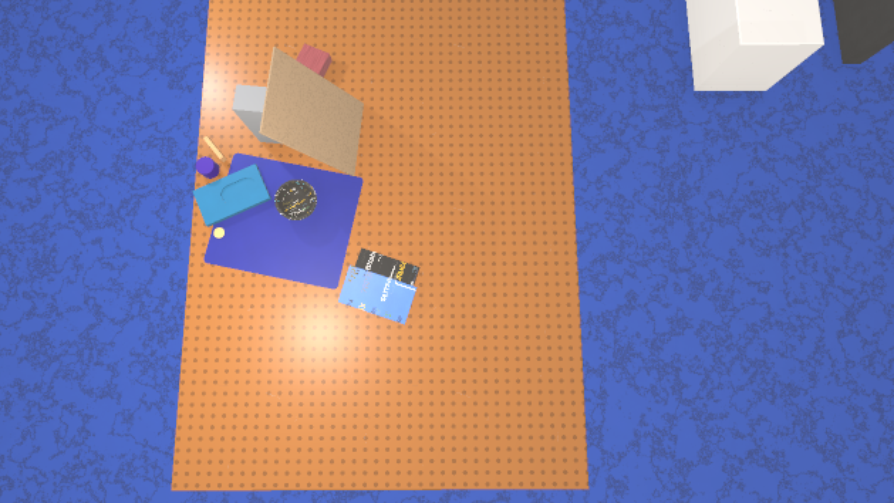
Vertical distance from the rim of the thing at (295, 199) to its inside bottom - 3.5 centimeters
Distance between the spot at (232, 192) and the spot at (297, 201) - 14.4 centimeters
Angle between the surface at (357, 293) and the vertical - 78 degrees
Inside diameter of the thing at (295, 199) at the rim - 8.2 centimeters
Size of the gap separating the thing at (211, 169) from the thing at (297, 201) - 15.2 centimeters
